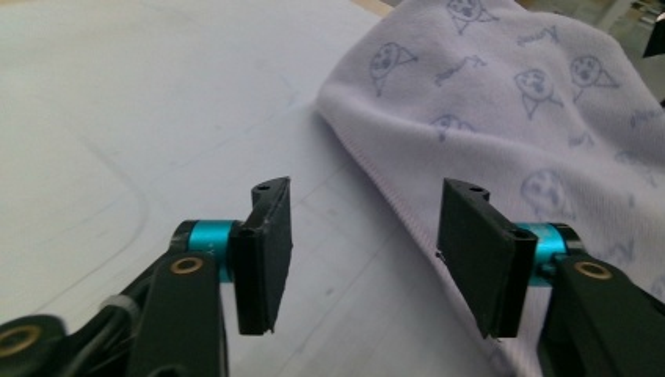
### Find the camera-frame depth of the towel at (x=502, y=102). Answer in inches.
6.9 in

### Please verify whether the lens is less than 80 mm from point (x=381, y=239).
No

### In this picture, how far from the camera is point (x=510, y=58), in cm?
18.6 cm

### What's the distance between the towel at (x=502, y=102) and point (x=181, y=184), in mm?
169 mm

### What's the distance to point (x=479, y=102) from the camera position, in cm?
17.4 cm

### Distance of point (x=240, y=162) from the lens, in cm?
18.9 cm

